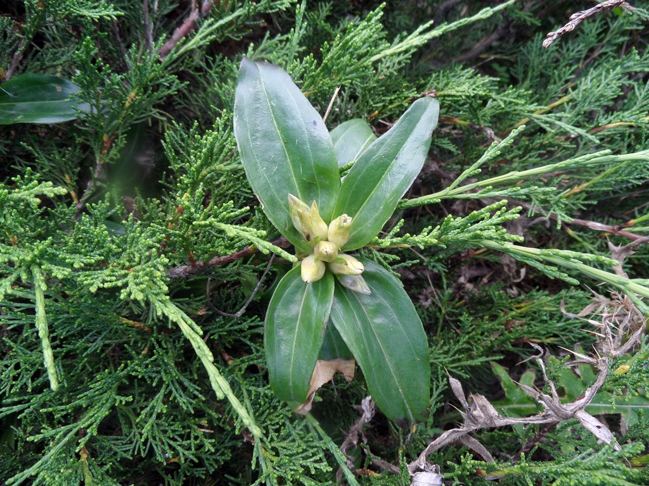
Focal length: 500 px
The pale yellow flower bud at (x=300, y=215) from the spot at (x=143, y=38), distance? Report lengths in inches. ~6 inches
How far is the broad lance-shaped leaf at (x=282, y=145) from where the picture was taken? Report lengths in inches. ~8 inches
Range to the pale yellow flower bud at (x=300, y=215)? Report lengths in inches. ~7 inches
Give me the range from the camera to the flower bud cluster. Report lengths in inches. ~7 inches
